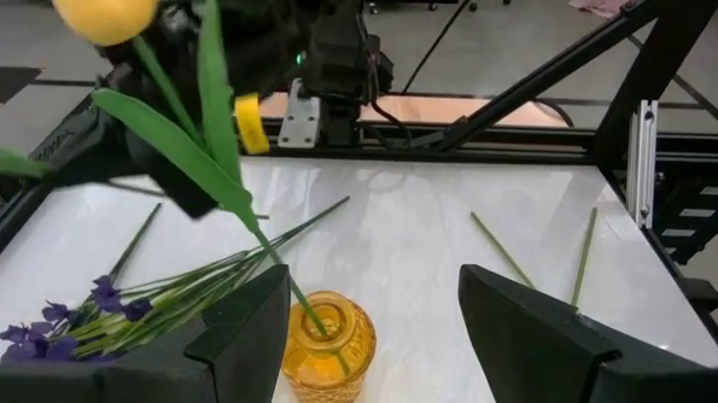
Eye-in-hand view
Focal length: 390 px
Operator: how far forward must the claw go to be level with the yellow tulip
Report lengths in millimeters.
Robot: 59
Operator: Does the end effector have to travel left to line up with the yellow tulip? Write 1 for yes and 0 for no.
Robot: 1
